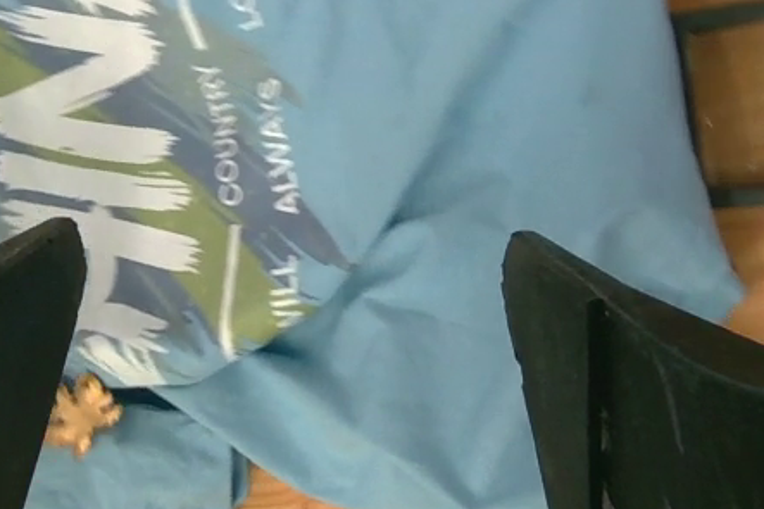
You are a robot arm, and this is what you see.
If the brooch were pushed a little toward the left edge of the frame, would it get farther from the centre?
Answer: yes
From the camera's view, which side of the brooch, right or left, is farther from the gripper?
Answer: left
